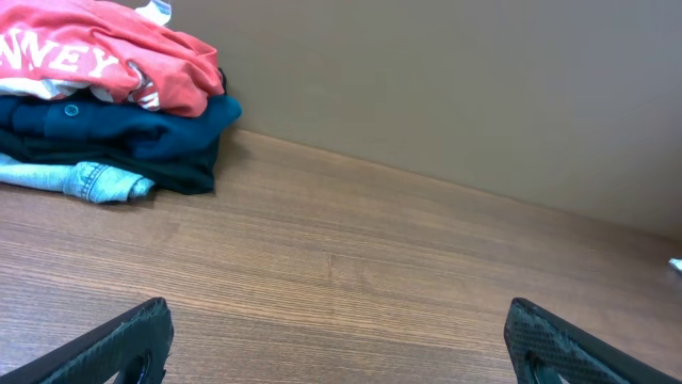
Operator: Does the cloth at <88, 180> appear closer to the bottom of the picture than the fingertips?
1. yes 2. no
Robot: 2. no
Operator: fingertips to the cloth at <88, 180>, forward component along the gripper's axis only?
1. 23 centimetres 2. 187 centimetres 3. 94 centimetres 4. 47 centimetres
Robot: 1. 23 centimetres
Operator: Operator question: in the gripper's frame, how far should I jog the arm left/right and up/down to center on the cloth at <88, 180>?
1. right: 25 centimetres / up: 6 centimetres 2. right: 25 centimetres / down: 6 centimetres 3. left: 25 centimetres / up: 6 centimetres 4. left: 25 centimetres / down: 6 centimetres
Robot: 4. left: 25 centimetres / down: 6 centimetres
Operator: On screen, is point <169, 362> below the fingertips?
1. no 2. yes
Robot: 2. yes
